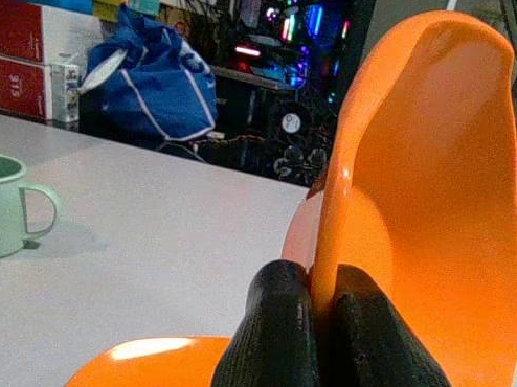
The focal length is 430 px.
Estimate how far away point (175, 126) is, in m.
0.86
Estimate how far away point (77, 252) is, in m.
0.41
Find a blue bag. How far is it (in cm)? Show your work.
Position in the image: (158, 86)
Edges: (131, 131), (178, 33)
Size in the image = √((178 - 131)² + (131 - 33)²) = 109 px
Physical size ≈ 22.2 cm
Depth = focal length · physical size / size in the image = 430 · 22.2 / 109 = 87.6 cm
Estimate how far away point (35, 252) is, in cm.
39.2
